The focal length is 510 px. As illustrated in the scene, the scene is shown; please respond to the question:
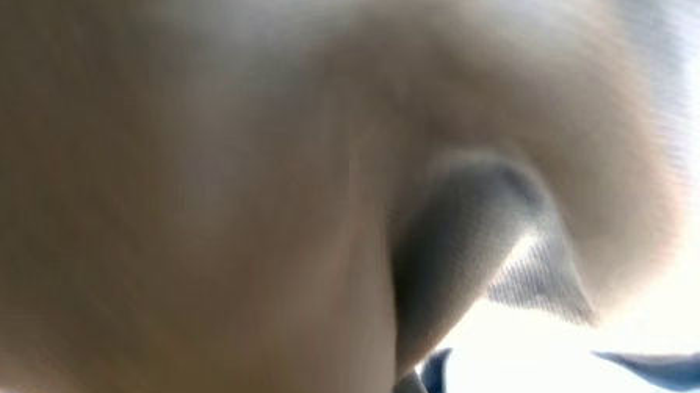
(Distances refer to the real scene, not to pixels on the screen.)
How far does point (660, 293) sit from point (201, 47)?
12.2cm

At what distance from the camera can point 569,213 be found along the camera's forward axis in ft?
0.363

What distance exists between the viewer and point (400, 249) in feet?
0.364

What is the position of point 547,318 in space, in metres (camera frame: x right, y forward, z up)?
(0.051, 0.133, -0.031)

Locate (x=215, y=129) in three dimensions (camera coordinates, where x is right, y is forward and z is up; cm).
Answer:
(-2.6, 9.8, 1.3)

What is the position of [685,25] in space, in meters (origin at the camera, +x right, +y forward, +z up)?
(0.055, 0.081, 0.028)

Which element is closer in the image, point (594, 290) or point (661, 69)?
point (661, 69)

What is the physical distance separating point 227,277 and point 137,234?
0.023m

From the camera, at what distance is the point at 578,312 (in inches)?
5.21

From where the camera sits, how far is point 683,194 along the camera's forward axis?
0.347 ft

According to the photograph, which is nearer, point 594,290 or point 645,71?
point 645,71

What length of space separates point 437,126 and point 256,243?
0.045m

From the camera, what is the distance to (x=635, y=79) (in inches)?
3.53

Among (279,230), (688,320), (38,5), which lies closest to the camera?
(38,5)

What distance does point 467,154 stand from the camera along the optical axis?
10.2 centimetres

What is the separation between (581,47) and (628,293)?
71 mm

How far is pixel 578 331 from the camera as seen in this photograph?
0.137 m

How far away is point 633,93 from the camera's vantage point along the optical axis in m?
0.091

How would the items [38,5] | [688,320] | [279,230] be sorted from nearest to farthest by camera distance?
[38,5]
[279,230]
[688,320]

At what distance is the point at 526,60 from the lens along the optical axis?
0.089 m

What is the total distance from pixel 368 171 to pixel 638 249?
6.7 centimetres

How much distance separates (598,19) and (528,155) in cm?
2.9

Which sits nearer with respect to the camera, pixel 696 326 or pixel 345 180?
pixel 345 180
